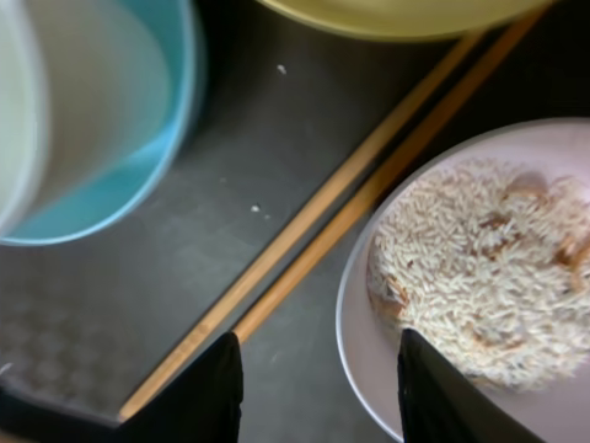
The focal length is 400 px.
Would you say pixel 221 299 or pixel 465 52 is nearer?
pixel 465 52

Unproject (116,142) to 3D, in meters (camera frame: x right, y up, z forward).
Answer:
(-0.046, 0.020, 0.104)

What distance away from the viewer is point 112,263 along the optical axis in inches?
7.25

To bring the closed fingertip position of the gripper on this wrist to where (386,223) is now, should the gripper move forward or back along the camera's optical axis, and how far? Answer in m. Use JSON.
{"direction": "forward", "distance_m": 0.063}

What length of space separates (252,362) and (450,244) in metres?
0.106

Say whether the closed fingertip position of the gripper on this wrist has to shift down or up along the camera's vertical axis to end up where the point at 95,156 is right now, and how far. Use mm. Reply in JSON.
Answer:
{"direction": "up", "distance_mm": 50}

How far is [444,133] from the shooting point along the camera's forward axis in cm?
14.8

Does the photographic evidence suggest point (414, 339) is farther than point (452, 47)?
No

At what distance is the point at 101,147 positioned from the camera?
9.9cm

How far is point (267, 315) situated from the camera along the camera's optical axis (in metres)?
0.181

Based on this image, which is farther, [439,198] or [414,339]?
[439,198]

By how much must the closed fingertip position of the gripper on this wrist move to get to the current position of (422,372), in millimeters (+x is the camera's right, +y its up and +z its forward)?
(19, 7, -23)

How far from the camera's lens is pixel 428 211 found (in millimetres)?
152

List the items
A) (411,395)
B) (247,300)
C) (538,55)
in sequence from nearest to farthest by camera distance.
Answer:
(411,395) → (538,55) → (247,300)

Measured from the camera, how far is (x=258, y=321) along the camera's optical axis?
0.183 m

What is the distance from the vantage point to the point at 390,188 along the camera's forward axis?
157 mm

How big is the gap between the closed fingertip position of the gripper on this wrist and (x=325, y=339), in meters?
0.089

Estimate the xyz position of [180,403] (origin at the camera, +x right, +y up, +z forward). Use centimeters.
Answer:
(-1.8, -2.8, 6.3)

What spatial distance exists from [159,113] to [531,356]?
160 millimetres

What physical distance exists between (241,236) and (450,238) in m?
0.085

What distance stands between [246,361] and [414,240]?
0.321ft

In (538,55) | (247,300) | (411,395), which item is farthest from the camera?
(247,300)

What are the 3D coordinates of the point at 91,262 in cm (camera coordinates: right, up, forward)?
(-9.2, -1.9, 18.5)

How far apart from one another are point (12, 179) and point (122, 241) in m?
0.100

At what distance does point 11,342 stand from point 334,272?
0.167m

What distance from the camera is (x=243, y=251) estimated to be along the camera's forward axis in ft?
0.570

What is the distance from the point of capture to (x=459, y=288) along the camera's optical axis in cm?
15.1
